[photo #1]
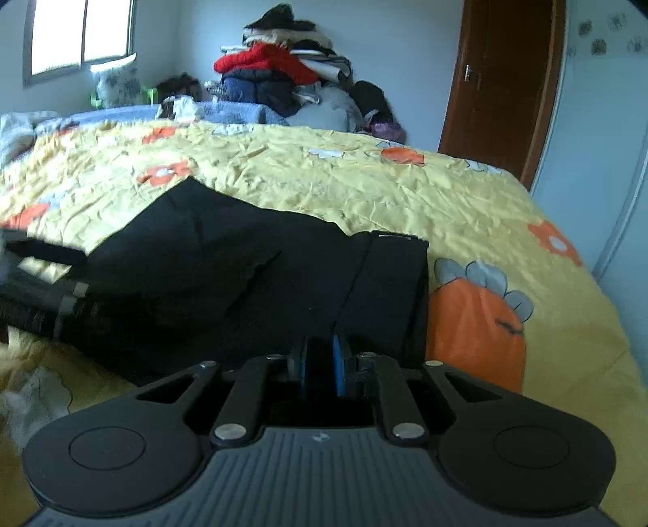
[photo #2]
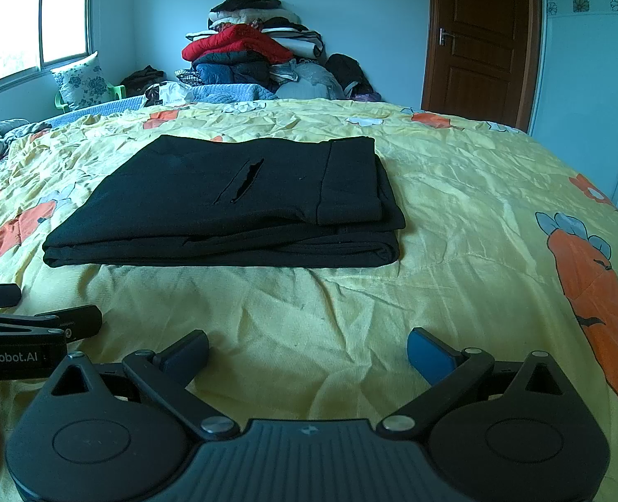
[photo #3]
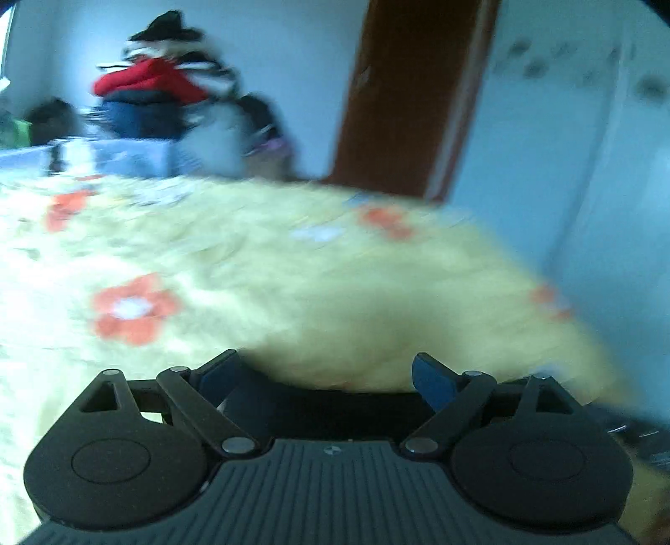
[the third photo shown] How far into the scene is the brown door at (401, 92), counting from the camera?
81.9 in.

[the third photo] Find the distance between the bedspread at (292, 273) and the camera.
14.4 in.

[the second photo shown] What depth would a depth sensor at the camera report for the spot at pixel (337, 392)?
4.9 in.

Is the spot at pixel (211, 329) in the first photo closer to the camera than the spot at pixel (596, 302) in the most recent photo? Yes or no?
Yes.

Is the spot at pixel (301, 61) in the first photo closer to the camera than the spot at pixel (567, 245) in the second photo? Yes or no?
No.

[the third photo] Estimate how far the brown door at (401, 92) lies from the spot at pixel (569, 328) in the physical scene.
91.0 in.

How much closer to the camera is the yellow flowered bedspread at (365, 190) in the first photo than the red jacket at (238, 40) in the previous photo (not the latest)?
44.0 in.

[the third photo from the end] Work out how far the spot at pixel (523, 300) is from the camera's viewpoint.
9.3 in.

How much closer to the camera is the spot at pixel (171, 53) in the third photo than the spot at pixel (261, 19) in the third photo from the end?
11.4 in.

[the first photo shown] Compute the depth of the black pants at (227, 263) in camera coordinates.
8.4 in.

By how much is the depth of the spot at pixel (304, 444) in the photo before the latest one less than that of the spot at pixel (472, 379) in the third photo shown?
1.8 in.

